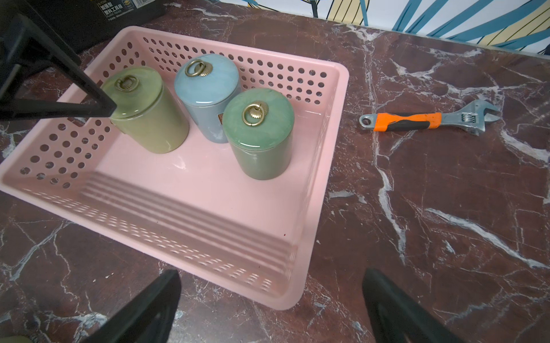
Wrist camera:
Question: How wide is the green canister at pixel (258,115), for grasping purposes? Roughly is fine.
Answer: about 7 cm

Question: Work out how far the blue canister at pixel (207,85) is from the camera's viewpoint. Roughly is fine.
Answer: about 23 cm

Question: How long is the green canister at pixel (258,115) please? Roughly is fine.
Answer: about 11 cm

